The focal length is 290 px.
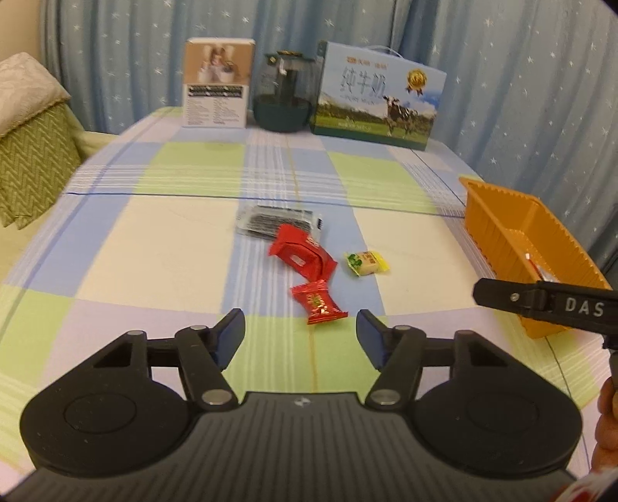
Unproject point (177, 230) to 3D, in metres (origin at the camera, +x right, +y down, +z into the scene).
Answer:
(-0.136, -0.016, 0.295)

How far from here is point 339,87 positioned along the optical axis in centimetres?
51.2

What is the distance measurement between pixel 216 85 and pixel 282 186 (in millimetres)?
282

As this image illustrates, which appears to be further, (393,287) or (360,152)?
(360,152)

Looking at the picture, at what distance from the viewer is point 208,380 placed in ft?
0.216

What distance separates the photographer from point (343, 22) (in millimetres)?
639

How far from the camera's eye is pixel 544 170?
748 mm

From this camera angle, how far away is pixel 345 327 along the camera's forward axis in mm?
237

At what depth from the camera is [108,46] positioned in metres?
0.730

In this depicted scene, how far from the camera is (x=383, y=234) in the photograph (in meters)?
0.346

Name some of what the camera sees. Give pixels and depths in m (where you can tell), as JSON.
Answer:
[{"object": "milk carton box", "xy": [376, 96], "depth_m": 0.528}, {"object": "small white-brown box", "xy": [216, 82], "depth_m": 0.477}, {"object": "yellow-green candy", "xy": [366, 263], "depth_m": 0.286}, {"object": "orange tray", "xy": [498, 228], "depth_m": 0.287}, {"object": "dark clear-wrapped pack", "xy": [278, 222]}, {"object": "dark glass jar", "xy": [284, 96]}]

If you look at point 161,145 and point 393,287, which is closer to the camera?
point 393,287

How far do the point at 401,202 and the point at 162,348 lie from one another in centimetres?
39.3

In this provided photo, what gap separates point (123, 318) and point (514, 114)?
3.355 feet

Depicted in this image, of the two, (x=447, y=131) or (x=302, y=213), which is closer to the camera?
(x=302, y=213)

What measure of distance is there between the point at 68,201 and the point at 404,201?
1.620 ft

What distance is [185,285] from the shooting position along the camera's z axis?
0.245 meters

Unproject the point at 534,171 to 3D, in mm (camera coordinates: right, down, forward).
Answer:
(830, -262, 756)
